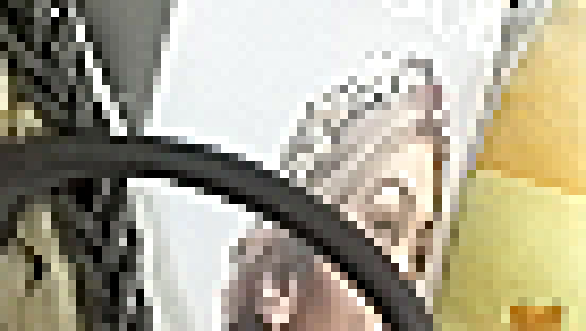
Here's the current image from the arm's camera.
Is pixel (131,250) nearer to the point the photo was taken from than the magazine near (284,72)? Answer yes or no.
yes

